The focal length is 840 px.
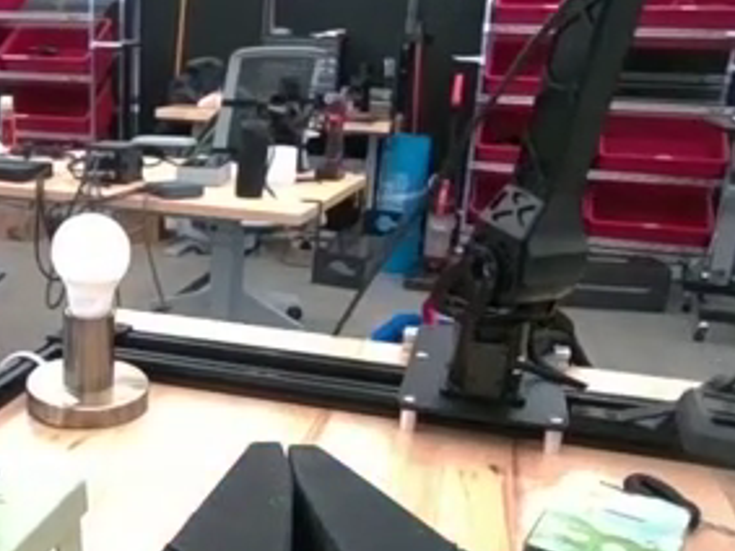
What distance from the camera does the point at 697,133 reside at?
12.595ft

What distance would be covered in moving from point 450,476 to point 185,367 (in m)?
0.250

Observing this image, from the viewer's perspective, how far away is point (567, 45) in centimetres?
59.2

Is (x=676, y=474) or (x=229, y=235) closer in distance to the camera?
(x=676, y=474)

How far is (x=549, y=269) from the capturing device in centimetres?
63.8

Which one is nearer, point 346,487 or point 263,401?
point 346,487

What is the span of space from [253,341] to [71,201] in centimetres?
133.4

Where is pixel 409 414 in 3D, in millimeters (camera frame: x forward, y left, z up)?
(662, -30, -108)

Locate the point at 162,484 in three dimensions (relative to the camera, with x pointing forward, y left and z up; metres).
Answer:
(0.539, 0.136, -0.139)

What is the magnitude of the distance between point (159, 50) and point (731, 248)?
2.959m

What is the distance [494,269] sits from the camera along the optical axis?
634 millimetres

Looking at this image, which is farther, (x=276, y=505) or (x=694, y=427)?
(x=694, y=427)

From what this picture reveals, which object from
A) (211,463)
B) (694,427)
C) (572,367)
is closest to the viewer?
(694,427)

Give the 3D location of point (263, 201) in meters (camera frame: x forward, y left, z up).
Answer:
(1.949, 0.244, 0.169)

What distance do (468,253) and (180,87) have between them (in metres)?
4.019

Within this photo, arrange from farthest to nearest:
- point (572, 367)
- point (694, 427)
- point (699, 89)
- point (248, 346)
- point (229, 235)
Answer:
point (699, 89), point (229, 235), point (572, 367), point (248, 346), point (694, 427)

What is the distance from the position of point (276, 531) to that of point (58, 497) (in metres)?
0.176

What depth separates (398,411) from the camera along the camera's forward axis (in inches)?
27.05

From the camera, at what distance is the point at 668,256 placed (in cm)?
380.1

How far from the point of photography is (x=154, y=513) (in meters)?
0.505

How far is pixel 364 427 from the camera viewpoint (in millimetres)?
659

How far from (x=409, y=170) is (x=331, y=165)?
4.899 ft

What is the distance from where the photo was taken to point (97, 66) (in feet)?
14.357
